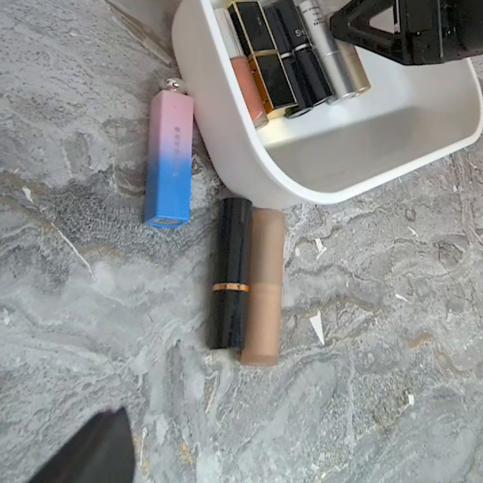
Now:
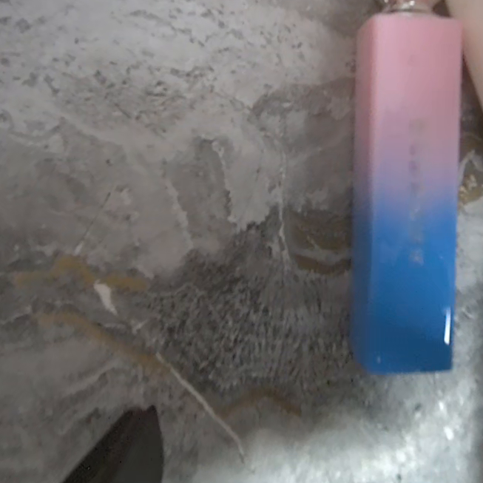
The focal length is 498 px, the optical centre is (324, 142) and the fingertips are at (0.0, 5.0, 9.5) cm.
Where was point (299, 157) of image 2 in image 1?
[122, 146]
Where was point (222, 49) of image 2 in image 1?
[90, 98]
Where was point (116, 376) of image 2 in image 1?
[30, 230]
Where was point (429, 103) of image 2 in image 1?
[182, 123]
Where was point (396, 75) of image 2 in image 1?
[169, 112]
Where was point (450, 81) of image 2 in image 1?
[189, 119]
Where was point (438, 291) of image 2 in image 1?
[183, 188]
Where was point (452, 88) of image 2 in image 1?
[190, 122]
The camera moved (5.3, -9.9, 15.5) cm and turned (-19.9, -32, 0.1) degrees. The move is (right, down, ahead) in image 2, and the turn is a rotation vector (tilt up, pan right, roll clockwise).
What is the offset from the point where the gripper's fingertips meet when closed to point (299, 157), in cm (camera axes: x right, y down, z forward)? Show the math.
Same point in image 1: (122, 146)
Lens distortion: small
Without the rotation = (122, 146) rotated by (19.9, 32, -0.1) degrees = (411, -33)
Parallax in y = -33 - 157 = -190 px
Pixels from centre = -33 - 142 = -175 px
Depth = (focal length * move down - pixels from centre * move ahead) / parallax = (498 * (-9.9) - (-175) * 15.5) / (-190) = (-4930.2 - (-2712.5)) / (-190) = -2217.7 / (-190) = 11.7 cm
Right of the camera = (x - centre x) * depth / focal length = (299 - 324) * 11.7 / 498 = -0.6 cm
Down from the camera = (y - centre y) * depth / focal length = (157 - 142) * 11.7 / 498 = 0.4 cm
Offset = (right, down, depth) - fingertips = (-0.6, 0.4, 11.7) - (0.0, 5.0, 9.5) = (-0.6, -4.6, 2.2) cm
Would the fingertips close on that exact spot? no
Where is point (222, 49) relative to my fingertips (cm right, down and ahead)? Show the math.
Same point in image 1: (90, 98)
Lens distortion: small
Without the rotation = (90, 98) rotated by (19.9, 32, -0.1) degrees = (379, -80)
Parallax in x = 379 - 222 = 157 px
Pixels from centre = 379 - 324 = 55 px
Depth = (focal length * move right - pixels from centre * move ahead) / parallax = (498 * 5.3 - 55 * 15.5) / 157 = (2639.4 - 852.5) / 157 = 1786.9 / 157 = 11.4 cm
Right of the camera = (x - centre x) * depth / focal length = (222 - 324) * 11.4 / 498 = -2.3 cm
Down from the camera = (y - centre y) * depth / focal length = (49 - 142) * 11.4 / 498 = -2.1 cm
Offset = (right, down, depth) - fingertips = (-2.3, -2.1, 11.4) - (0.0, 5.0, 9.5) = (-2.3, -7.1, 1.9) cm
Would the fingertips close on that exact spot? no
